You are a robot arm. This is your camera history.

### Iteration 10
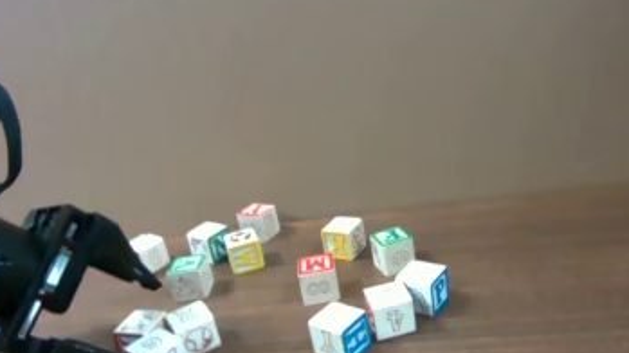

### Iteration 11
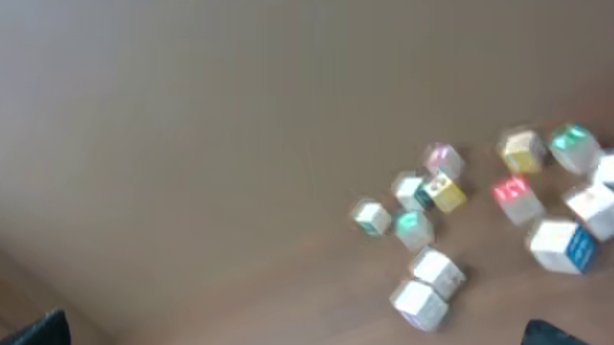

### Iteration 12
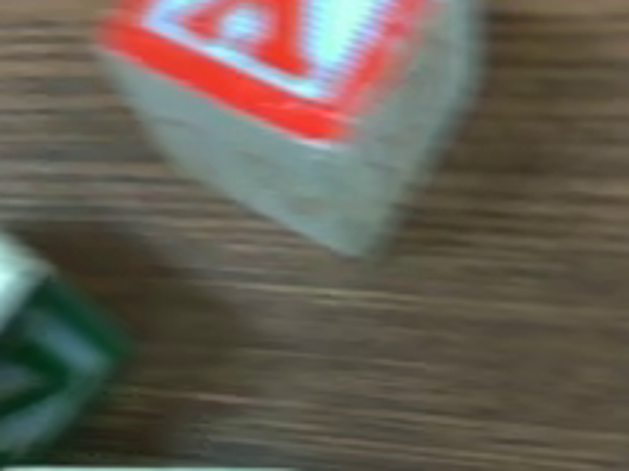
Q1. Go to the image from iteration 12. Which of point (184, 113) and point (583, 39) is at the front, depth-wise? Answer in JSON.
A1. {"estimate": "point (184, 113)"}

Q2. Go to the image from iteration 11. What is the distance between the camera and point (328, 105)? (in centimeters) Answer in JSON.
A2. {"estimate_cm": 63}

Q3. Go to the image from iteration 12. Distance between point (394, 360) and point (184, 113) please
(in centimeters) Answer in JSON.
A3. {"estimate_cm": 4}

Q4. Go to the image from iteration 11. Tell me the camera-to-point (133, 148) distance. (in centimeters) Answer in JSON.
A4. {"estimate_cm": 74}

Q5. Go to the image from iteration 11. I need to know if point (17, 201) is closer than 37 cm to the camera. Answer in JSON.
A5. {"estimate": false}

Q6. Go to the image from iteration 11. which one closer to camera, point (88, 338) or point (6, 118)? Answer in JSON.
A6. {"estimate": "point (6, 118)"}

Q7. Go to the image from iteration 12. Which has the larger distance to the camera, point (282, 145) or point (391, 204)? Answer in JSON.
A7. {"estimate": "point (391, 204)"}

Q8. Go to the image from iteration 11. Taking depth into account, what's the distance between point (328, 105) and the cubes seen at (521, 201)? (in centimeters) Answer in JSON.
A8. {"estimate_cm": 28}

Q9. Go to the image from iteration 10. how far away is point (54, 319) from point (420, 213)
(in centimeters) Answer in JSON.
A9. {"estimate_cm": 36}

